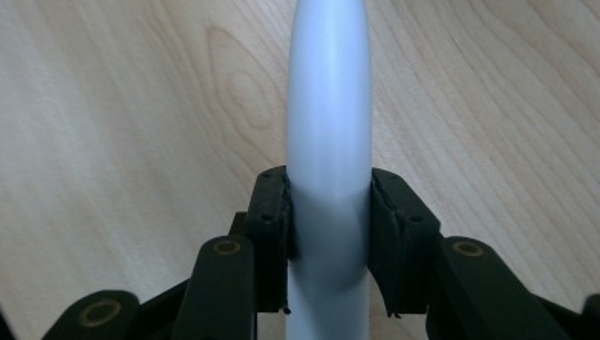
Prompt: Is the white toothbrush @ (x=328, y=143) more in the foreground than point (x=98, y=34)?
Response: Yes.

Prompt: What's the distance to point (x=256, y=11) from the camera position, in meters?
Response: 0.127 meters.

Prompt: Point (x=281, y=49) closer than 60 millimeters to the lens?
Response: No.

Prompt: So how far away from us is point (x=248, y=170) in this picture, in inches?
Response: 5.1 inches.

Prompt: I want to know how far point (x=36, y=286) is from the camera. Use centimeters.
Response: 13.2 centimeters.

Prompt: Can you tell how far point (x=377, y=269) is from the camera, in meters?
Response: 0.086 meters.

